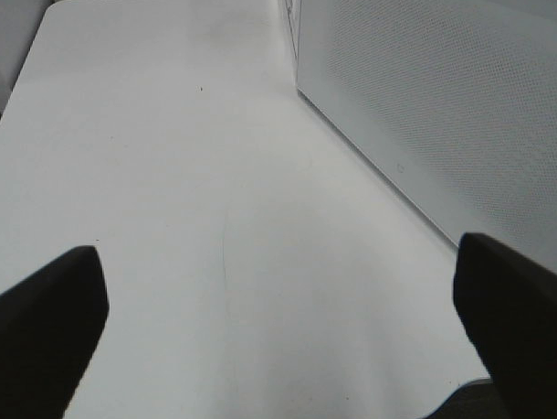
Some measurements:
[request] the spot at pixel <98, 416> or the spot at pixel <341, 21> nearer to camera
[reply] The spot at pixel <98, 416>.
[request] camera to the spot at pixel <6, 317> distance pls
[centimeters]
[reply] Approximately 8.4 cm.
[request] How far is the spot at pixel <141, 6> from me, looking through this camera? [centimeters]
[reply] I'd say 66.9 cm.
[request] Depth estimate for the spot at pixel <314, 108>, please. [centimeters]
[reply] 52.6 cm from the camera.
[request] distance from camera to the spot at pixel <119, 47>? [centimeters]
[reply] Looks like 60.3 cm.
